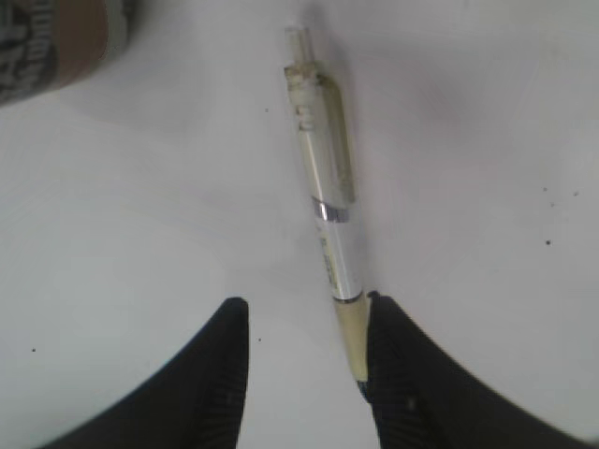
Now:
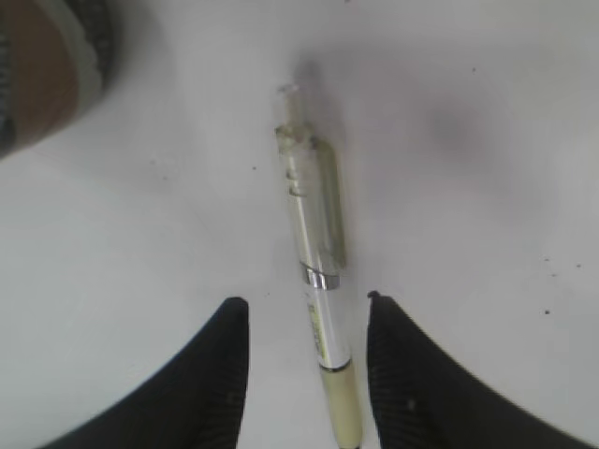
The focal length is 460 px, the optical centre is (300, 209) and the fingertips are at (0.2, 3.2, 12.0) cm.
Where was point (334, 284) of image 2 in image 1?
[344, 218]
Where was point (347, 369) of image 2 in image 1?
[360, 301]
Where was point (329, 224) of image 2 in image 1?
[337, 158]
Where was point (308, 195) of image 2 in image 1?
[316, 129]
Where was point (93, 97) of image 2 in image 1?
[117, 47]
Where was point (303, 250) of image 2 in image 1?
[314, 183]
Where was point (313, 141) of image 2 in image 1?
[319, 78]
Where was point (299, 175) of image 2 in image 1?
[308, 110]
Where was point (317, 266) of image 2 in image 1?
[328, 200]
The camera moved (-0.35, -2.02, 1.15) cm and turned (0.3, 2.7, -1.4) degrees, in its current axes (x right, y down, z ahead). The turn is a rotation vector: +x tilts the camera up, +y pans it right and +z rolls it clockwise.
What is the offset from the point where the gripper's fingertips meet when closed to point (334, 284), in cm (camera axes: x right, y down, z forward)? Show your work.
In image 1: (344, 218)
Lens distortion: small
Corrected for the turn = (344, 218) rotated by (-0.3, -2.7, 1.4) degrees = (322, 221)
Disparity in y = 221 - 284 = -63 px
Pixels from centre = 221 - 209 = 12 px
Depth = (focal length * move down - pixels from centre * move ahead) / disparity = (460 * (-2.02) - 12 * 1.15) / (-63) = (-929.2 - 13.8) / (-63) = -943 / (-63) = 15.0 cm
Right of the camera = (x - centre x) * depth / focal length = (334 - 300) * 15.0 / 460 = 1.1 cm
Down from the camera = (y - centre y) * depth / focal length = (284 - 209) * 15.0 / 460 = 2.4 cm
From the fingertips = (right, down, depth) - fingertips = (1.1, 2.4, 15.0) - (0.2, 3.2, 12.0) = (0.9, -0.8, 3.0) cm
Would closing now pinch that exact spot? no
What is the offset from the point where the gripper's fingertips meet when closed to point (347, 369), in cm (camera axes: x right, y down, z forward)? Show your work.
In image 1: (360, 301)
Lens distortion: small
Corrected for the turn = (360, 301) rotated by (-0.3, -2.7, 1.4) degrees = (336, 304)
Disparity in y = 304 - 369 = -65 px
Pixels from centre = 304 - 209 = 95 px
Depth = (focal length * move down - pixels from centre * move ahead) / disparity = (460 * (-2.02) - 95 * 1.15) / (-65) = (-929.2 - 109.25) / (-65) = -1038.45 / (-65) = 16.0 cm
Right of the camera = (x - centre x) * depth / focal length = (347 - 300) * 16.0 / 460 = 1.6 cm
Down from the camera = (y - centre y) * depth / focal length = (369 - 209) * 16.0 / 460 = 5.6 cm
From the fingertips = (right, down, depth) - fingertips = (1.6, 5.6, 16.0) - (0.2, 3.2, 12.0) = (1.4, 2.4, 4.0) cm
Would closing now pinch that exact spot? no
